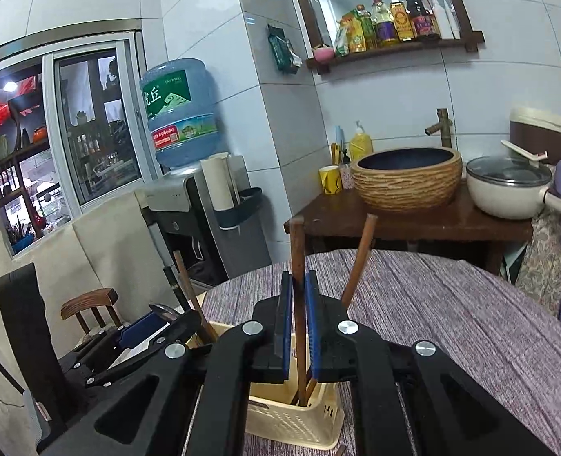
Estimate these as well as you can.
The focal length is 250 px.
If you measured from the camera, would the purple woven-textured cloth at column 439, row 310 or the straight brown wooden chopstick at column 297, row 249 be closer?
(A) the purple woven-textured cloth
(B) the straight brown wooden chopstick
B
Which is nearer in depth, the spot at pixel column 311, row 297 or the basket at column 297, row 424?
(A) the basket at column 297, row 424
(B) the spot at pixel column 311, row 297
B
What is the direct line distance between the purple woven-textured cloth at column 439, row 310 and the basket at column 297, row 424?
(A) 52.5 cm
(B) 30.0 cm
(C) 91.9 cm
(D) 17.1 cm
B
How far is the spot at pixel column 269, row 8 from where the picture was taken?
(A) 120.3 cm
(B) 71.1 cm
B
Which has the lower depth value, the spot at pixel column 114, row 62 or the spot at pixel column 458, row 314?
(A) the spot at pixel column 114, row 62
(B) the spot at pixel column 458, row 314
B
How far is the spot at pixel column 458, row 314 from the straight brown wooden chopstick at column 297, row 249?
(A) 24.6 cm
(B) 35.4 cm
B
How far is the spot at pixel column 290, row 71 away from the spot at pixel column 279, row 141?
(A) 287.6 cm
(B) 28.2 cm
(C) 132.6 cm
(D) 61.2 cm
B
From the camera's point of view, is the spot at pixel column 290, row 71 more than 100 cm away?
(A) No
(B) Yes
A
